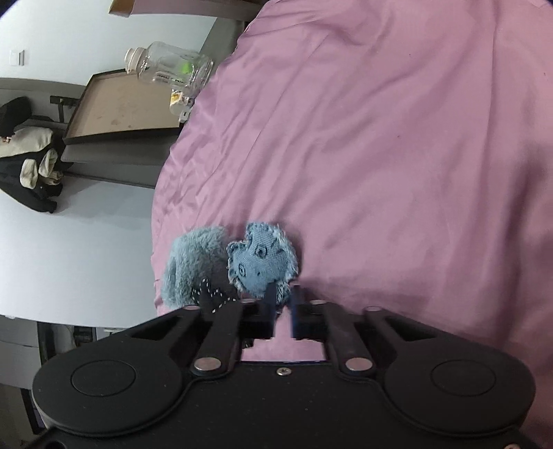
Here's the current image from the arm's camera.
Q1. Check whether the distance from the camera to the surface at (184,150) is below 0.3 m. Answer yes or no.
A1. No.

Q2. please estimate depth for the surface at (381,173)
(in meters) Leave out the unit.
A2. 0.133

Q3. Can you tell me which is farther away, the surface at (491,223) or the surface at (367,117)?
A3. surface at (367,117)

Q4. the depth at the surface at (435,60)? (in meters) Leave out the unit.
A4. 0.106

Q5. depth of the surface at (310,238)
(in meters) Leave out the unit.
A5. 0.166

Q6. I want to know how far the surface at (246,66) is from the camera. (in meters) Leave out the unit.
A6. 0.258

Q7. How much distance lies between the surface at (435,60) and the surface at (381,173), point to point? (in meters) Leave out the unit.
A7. 0.079

